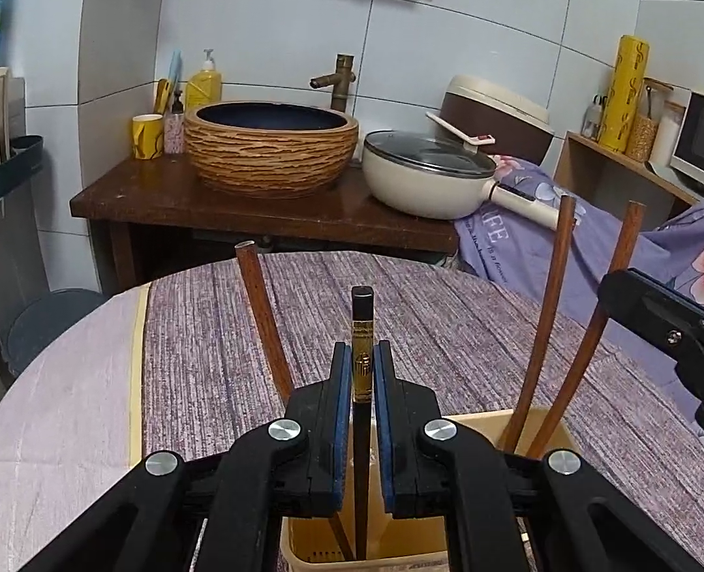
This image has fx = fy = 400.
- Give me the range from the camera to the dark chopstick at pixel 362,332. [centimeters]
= 12.1
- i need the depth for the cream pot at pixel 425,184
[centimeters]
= 71.2
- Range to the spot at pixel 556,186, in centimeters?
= 76.0
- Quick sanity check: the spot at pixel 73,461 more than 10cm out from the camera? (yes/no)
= Yes.
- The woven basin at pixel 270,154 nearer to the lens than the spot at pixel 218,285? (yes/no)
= No.
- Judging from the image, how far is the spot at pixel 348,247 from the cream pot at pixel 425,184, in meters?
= 0.189
